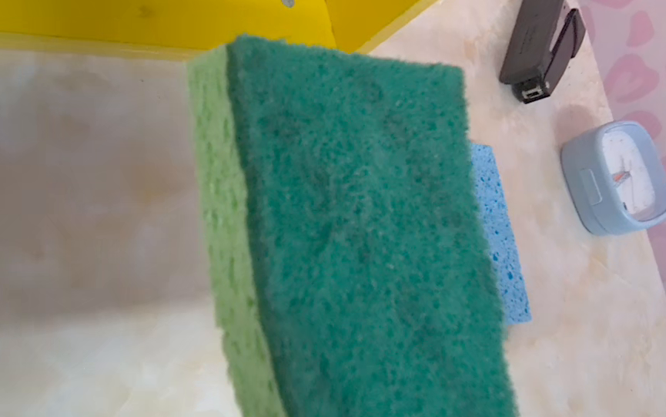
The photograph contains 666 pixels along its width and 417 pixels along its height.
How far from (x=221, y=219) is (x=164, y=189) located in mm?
157

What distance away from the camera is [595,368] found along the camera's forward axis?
42.0cm

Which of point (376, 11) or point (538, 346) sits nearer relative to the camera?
point (376, 11)

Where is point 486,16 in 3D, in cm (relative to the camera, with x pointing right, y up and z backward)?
(13.7, 16.2, -46.0)

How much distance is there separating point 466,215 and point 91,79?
18.2 cm

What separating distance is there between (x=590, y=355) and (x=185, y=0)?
1.265 ft

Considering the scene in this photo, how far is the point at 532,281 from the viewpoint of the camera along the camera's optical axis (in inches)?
15.71

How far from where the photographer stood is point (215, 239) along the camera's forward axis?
0.309ft

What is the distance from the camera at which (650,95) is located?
0.60 metres

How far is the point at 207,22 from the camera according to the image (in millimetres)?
260

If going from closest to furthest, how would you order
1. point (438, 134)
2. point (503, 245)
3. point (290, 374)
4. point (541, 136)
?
point (290, 374)
point (438, 134)
point (503, 245)
point (541, 136)

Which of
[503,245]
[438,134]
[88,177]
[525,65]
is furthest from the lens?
[525,65]

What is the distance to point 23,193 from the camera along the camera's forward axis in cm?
20.2

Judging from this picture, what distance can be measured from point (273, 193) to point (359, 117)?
0.03 meters

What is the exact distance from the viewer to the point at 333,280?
9.6cm

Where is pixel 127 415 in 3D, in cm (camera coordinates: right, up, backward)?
(-8.2, -7.5, -20.6)

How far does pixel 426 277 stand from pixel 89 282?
0.15 m

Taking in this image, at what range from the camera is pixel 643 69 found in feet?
1.97

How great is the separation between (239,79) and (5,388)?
16.0cm

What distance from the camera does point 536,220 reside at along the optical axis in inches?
16.68

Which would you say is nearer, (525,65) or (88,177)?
(88,177)

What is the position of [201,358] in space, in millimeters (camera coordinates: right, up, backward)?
(-59, -61, -230)

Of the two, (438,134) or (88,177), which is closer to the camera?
(438,134)
